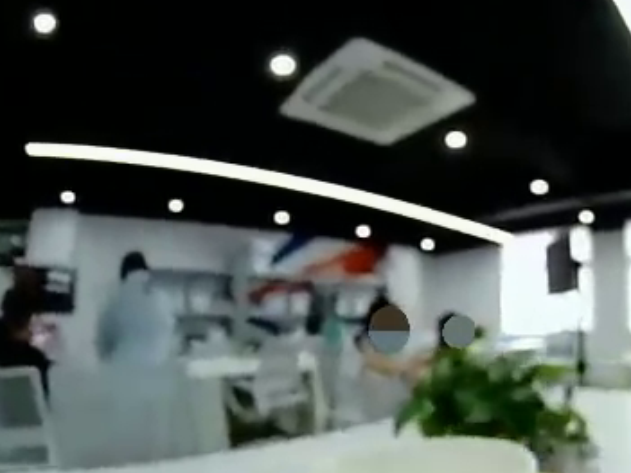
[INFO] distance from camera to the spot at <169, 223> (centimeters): 506.2
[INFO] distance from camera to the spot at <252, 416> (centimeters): 258.0
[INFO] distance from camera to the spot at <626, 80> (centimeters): 198.6
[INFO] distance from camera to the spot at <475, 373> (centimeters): 67.2
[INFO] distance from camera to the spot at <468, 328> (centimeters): 219.7
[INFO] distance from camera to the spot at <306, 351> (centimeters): 304.1
